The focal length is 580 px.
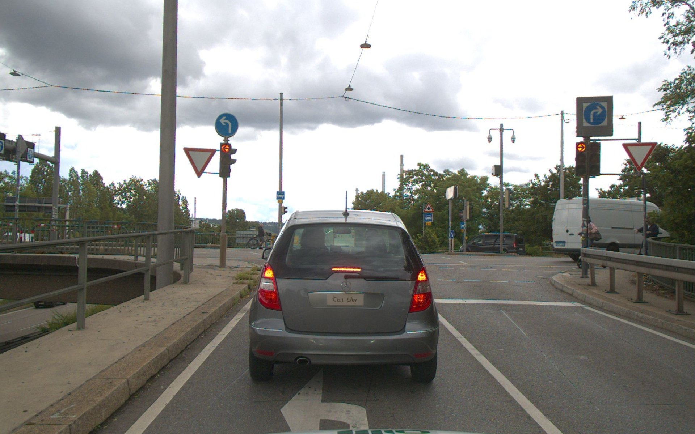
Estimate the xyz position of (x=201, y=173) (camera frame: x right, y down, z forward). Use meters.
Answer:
(-3.90, -0.97, 15.03)

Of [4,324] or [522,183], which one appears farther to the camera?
[522,183]

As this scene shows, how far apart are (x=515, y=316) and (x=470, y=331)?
1.65m

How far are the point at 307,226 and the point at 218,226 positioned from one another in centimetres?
3406

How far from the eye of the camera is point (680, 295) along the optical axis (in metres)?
11.4

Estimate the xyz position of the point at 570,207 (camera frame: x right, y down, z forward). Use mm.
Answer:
(9119, -227, 24571)

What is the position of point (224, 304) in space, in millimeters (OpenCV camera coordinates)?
(-1949, 1311, 8855)

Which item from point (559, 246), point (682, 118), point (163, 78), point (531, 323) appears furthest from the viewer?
point (559, 246)

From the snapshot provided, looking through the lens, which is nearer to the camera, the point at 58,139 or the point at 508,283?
the point at 508,283

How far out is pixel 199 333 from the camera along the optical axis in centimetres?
709

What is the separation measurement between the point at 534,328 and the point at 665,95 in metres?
15.4

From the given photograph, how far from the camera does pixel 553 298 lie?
12.1 m

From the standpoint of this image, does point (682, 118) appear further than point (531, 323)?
Yes

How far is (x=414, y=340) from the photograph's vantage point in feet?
16.4

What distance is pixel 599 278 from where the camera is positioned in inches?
595

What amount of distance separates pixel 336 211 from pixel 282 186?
135 feet

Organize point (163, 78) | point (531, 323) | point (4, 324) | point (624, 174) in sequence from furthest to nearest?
point (4, 324) → point (624, 174) → point (163, 78) → point (531, 323)

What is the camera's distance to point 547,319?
909 cm

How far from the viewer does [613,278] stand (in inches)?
590

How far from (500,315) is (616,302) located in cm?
261

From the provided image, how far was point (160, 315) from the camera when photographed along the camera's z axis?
7.69 meters

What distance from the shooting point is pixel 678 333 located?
26.9 ft

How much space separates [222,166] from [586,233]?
472 inches
